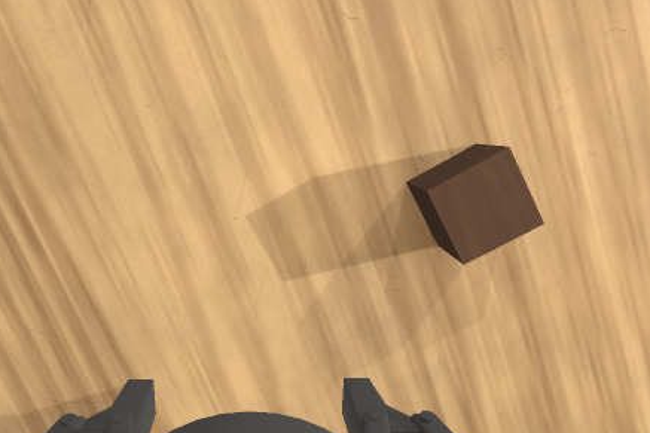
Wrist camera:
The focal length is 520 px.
Is the gripper more to the left than the block at pixel (475,201) is?

yes

From the tips of the fingers, how far is it to the spot at (201,314), in cm?

4.8 centimeters

Which direction and how far sideways to align the fingertips with the spot at (463,155), in cm?

right: 7.9 centimeters

